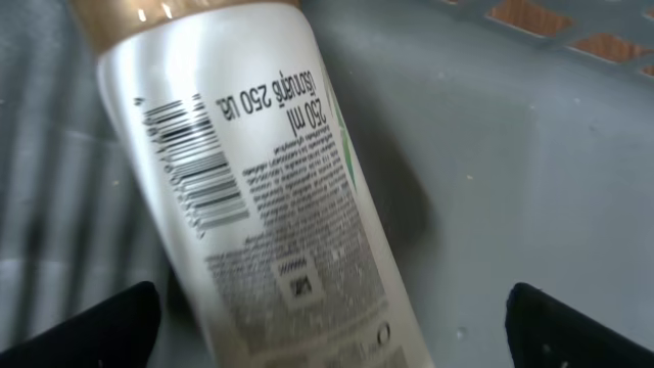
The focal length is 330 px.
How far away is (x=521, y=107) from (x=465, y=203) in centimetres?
4.5

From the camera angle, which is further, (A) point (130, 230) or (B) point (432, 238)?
(B) point (432, 238)

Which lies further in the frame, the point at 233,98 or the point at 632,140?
the point at 632,140

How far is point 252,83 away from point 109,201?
0.066m

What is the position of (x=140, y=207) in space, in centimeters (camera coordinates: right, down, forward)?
(-5.7, 0.7, 10.1)

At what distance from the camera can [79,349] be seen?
65mm

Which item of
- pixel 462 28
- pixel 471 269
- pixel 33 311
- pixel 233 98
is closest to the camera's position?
pixel 233 98

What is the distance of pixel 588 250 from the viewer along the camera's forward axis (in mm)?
152

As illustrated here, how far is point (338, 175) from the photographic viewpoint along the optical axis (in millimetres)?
73

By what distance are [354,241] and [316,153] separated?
0.022 meters

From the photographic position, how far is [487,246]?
0.451 feet

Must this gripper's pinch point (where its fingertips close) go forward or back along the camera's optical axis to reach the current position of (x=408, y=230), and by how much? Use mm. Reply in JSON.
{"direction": "forward", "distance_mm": 32}

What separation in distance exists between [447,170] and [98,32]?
11.5 centimetres

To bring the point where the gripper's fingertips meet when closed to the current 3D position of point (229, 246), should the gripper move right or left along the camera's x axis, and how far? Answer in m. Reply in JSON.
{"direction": "left", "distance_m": 0.019}

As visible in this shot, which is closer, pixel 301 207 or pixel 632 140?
pixel 301 207

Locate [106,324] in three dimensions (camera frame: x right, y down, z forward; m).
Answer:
(-0.049, 0.031, 0.072)

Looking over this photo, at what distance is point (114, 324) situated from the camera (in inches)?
2.94

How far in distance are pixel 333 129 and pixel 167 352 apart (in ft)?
0.293

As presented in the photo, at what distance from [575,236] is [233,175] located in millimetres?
158

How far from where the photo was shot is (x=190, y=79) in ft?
0.203

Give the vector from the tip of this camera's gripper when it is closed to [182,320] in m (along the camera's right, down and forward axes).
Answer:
(-0.046, 0.010, 0.010)

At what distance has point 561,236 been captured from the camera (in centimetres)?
14.8

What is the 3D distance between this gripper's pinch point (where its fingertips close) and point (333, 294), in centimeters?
2.4

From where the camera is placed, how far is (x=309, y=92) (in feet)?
0.225

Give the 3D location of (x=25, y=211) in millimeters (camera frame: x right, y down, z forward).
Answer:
(-84, 7, 91)

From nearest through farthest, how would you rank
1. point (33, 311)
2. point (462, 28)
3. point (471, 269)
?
point (33, 311) < point (462, 28) < point (471, 269)

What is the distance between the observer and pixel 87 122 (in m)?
0.096
